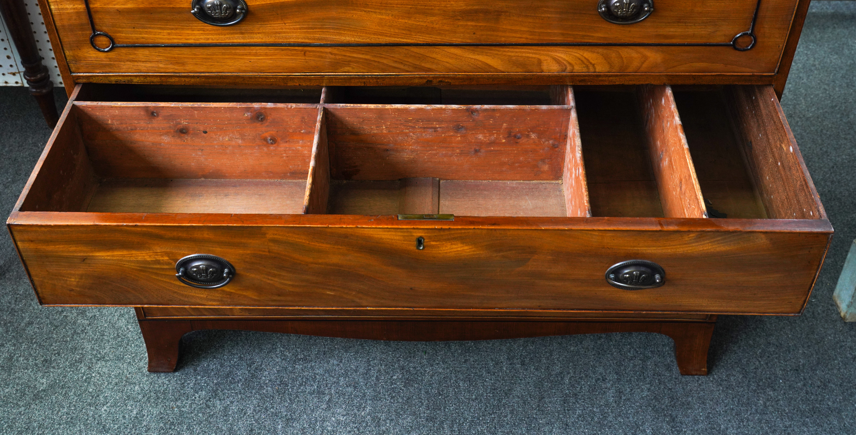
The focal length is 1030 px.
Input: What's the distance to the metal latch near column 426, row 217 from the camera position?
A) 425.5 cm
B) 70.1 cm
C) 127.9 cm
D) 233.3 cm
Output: C
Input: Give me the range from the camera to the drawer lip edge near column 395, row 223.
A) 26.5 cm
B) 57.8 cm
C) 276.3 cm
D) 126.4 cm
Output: D
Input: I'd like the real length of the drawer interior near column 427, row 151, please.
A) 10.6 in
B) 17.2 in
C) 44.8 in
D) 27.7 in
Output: C
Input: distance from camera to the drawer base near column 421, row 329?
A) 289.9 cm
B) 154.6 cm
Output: B
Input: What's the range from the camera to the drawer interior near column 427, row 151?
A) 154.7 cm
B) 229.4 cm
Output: A
